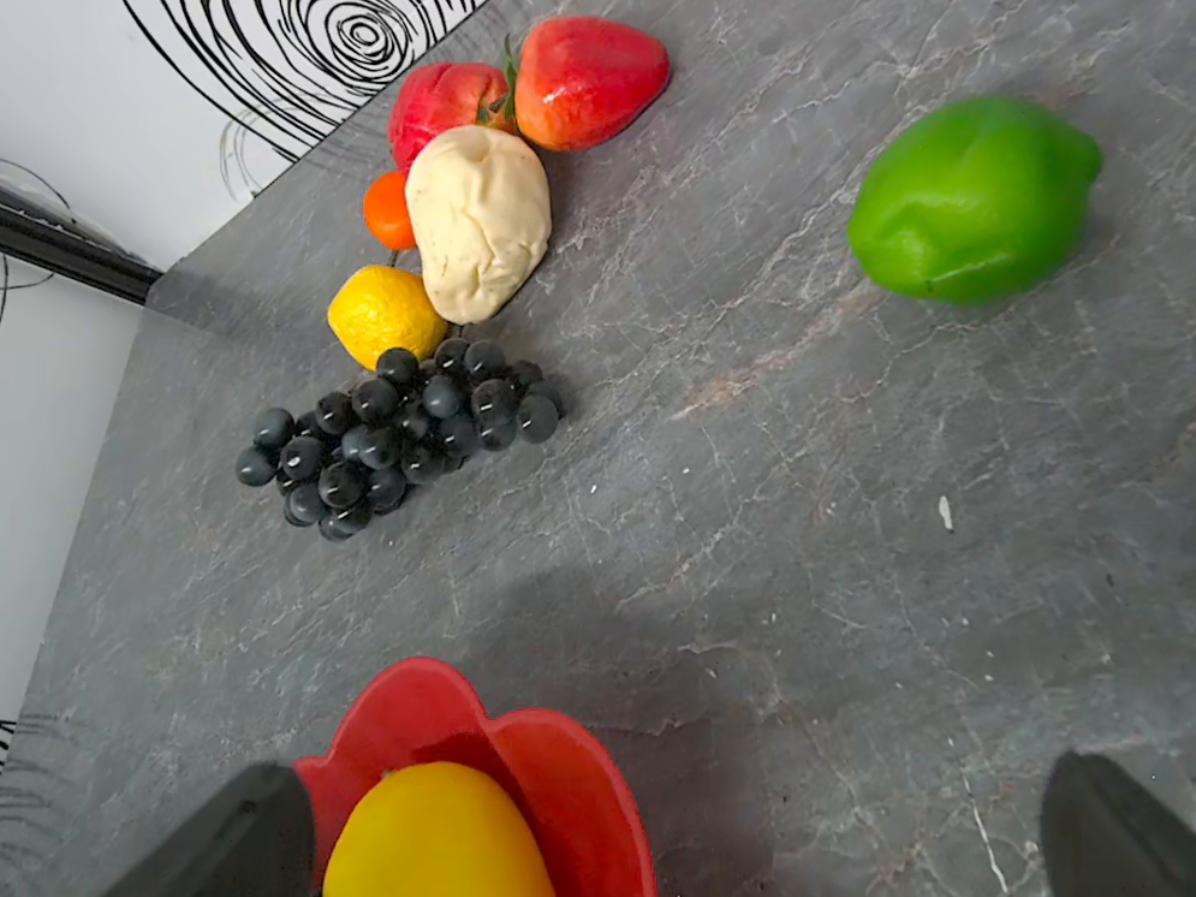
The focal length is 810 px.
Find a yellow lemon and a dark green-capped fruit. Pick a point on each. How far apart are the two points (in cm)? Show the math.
Yellow lemon: pixel (439, 896), depth ≈ 22.7 cm
Dark green-capped fruit: pixel (968, 214), depth ≈ 21.1 cm
Offset in the image plane ≈ 22.7 cm
Depth offset = 22.7 − 21.1 = 1.6 cm
Total distance = √(offset in the image plane² + depth offset²) = √(22.7² + 1.6²) = 22.8 cm
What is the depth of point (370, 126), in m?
0.600
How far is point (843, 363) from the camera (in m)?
0.271
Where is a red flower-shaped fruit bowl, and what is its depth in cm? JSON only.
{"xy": [415, 720], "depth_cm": 27.8}
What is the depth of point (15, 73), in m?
0.674
